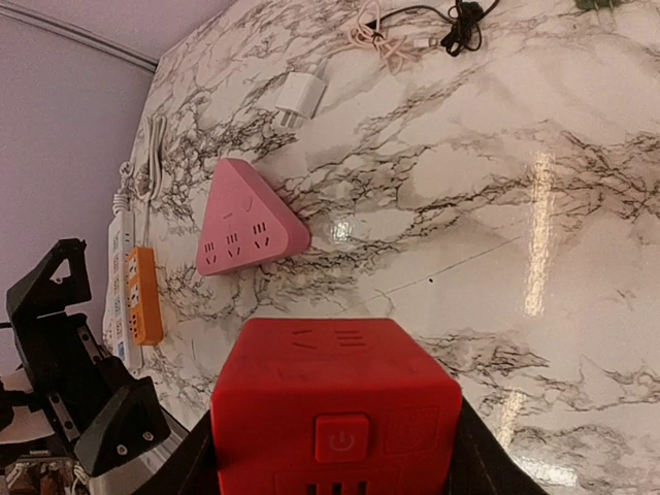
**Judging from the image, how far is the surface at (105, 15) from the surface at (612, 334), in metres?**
0.962 m

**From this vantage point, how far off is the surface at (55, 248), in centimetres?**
Its depth is about 17.1 cm.

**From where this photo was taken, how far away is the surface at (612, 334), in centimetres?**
16.4 cm.

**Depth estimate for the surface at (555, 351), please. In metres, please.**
Roughly 0.187 m.

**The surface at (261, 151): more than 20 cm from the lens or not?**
Yes.

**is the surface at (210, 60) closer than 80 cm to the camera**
Yes.

